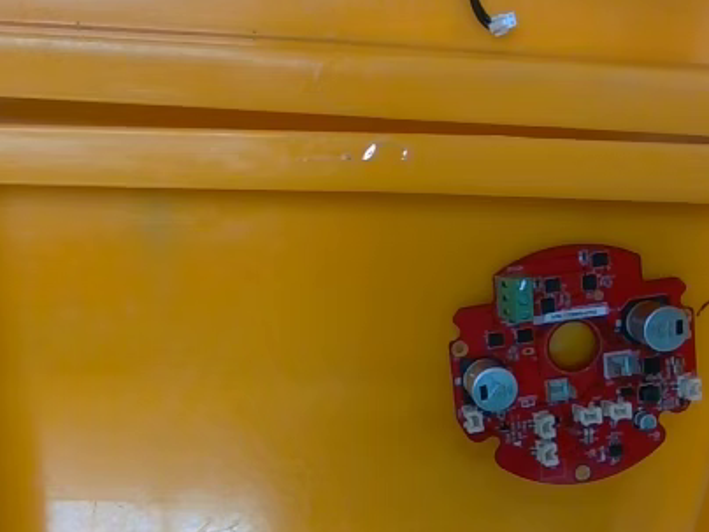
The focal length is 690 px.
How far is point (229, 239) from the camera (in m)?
0.246
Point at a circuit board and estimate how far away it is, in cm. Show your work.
Location: (643, 353)
Endpoints: (454, 377), (696, 352)
Size in pixels = √((696 - 454)² + (377 - 352)²) = 243 px
Real size ≈ 9.0 cm
Depth = focal length · real size / size in pixels = 690 · 9.0 / 243 = 25.6 cm
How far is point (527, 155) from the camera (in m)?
0.175
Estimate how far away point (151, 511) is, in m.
0.284
